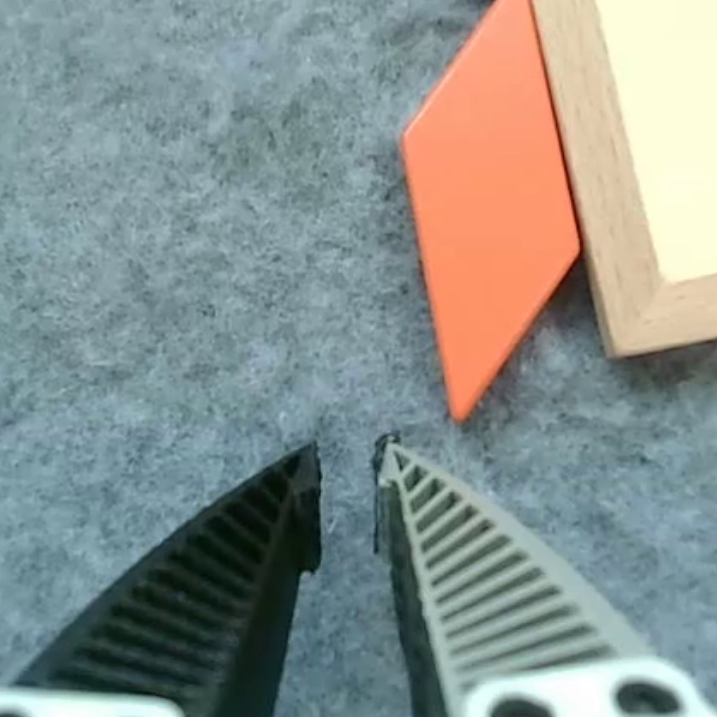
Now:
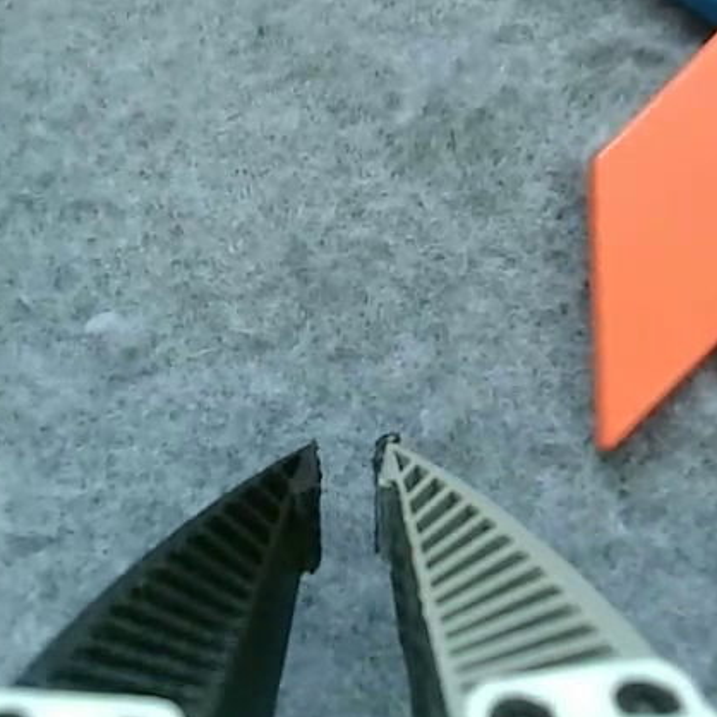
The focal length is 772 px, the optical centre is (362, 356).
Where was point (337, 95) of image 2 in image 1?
[152, 113]
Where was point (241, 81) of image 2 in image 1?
[58, 114]
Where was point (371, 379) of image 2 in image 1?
[230, 391]
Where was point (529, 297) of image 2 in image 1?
[369, 283]
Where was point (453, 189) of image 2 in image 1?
[280, 188]
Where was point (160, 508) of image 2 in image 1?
[44, 554]
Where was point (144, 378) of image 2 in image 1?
[8, 427]
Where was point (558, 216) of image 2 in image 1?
[385, 198]
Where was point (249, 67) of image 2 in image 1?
[65, 99]
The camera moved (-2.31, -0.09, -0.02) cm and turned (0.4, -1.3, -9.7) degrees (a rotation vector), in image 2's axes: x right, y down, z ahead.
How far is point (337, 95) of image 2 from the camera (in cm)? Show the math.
Same point in image 1: (152, 113)
Lens distortion: small
With the camera's turn undone = (152, 113) rotated by (-0.4, 1.3, 9.7) degrees = (214, 90)
Disparity in x = 214 − 337 = -123 px
Pixels from centre = 214 − 362 = -148 px
Depth = (focal length × move right − pixels from centre × move ahead) ÷ disparity = (772 × (-2.31) − (-148) × (-0.02)) ÷ (-123) = (-1783.32 − 2.96) ÷ (-123) = -1786.28 ÷ (-123) = 14.5 cm
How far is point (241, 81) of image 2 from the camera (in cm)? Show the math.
Same point in image 1: (58, 114)
Lens distortion: small
With the camera's turn undone = (58, 114) rotated by (-0.4, 1.3, 9.7) degrees = (123, 76)
Disparity in x = 123 − 241 = -118 px
Pixels from centre = 123 − 362 = -239 px
Depth = (focal length × move right − pixels from centre × move ahead) ÷ disparity = (772 × (-2.31) − (-239) × (-0.02)) ÷ (-118) = (-1783.32 − 4.78) ÷ (-118) = -1788.1 ÷ (-118) = 15.2 cm
